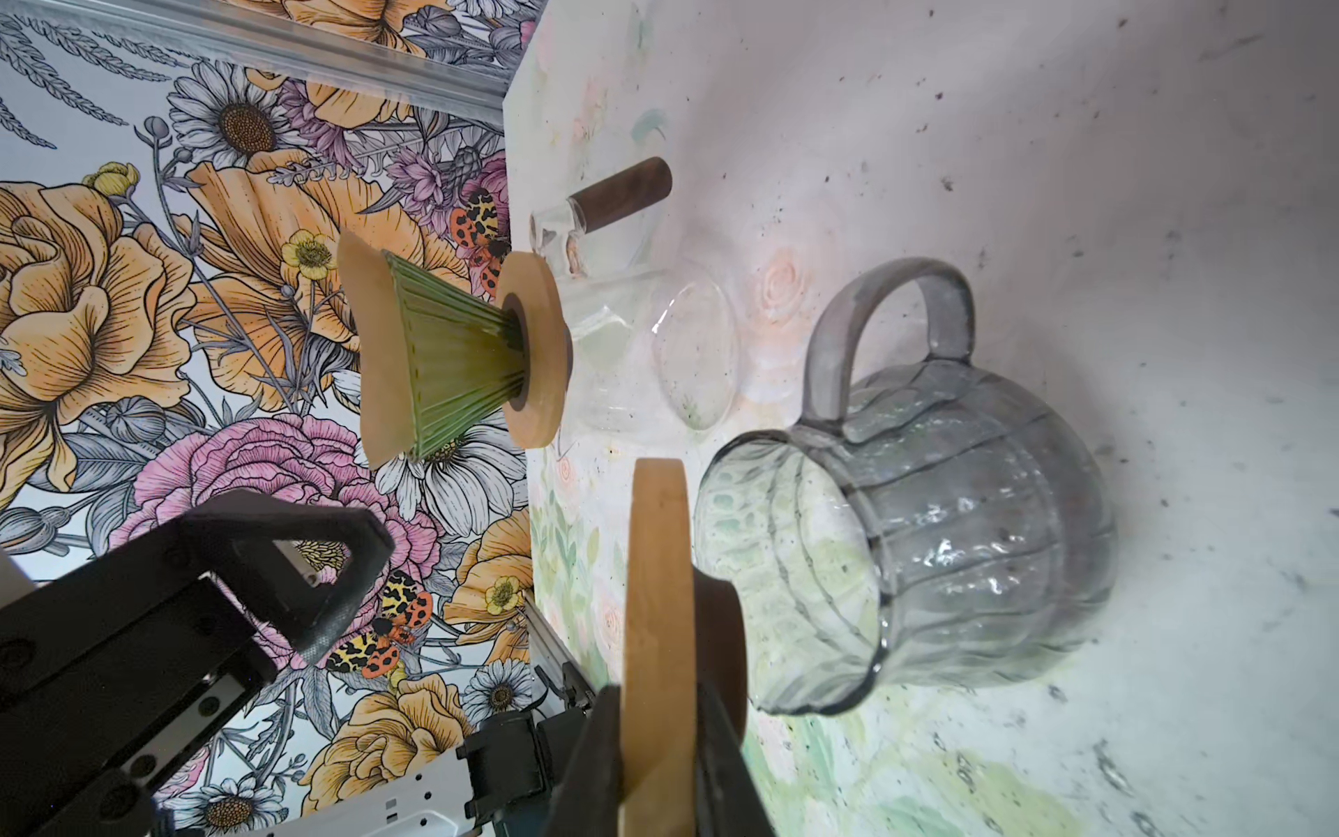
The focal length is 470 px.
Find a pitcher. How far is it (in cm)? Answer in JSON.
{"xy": [936, 542], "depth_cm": 11.4}
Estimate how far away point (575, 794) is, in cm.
6.6
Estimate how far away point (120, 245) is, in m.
0.533
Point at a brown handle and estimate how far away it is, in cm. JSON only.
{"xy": [639, 187], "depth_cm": 26.4}
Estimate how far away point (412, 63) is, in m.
0.634
